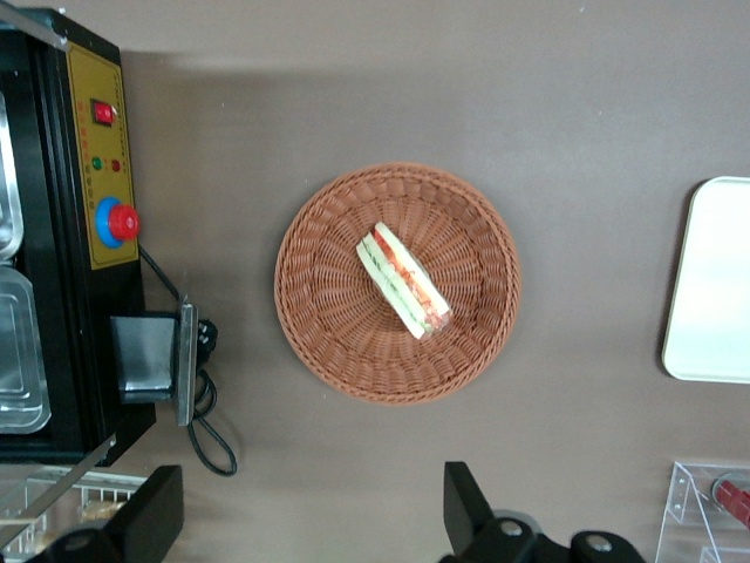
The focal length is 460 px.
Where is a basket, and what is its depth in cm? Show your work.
Pixel: (342, 327)
Edge pixels: (275, 283), (519, 283)
Size in pixels = 519 - 275 = 244 px
Real size ≈ 29.1 cm
Distance from the camera = focal length · real size / size in pixels = 460 · 29.1 / 244 = 54.9 cm
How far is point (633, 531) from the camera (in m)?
0.66
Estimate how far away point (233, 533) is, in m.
0.68
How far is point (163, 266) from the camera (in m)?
0.60
